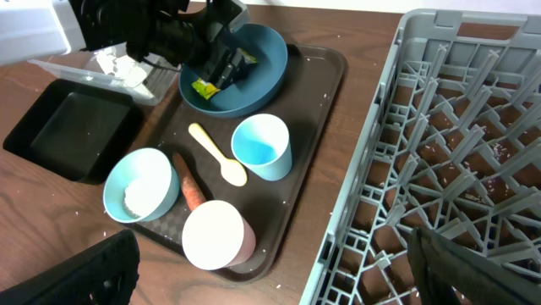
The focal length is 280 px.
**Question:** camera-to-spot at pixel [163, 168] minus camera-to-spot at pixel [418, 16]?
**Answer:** 8.1 centimeters.

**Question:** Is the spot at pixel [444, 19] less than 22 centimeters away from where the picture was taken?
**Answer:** No.

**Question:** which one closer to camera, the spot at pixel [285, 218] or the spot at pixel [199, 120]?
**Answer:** The spot at pixel [285, 218].

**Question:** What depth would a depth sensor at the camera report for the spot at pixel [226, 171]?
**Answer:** 43.5 centimeters.

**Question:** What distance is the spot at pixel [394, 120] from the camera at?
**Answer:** 39.6 centimeters.

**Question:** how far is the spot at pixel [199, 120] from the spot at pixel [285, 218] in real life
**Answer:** 24.5 centimeters.

